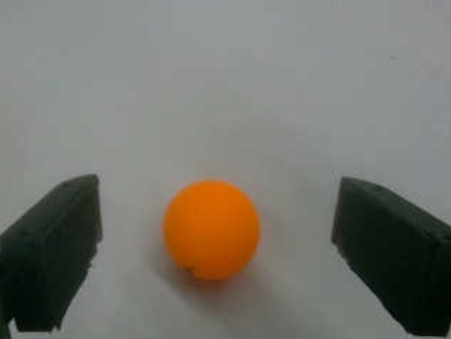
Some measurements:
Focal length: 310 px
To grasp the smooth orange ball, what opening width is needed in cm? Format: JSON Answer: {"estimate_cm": 4}
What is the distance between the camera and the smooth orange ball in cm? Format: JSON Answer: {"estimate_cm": 12}
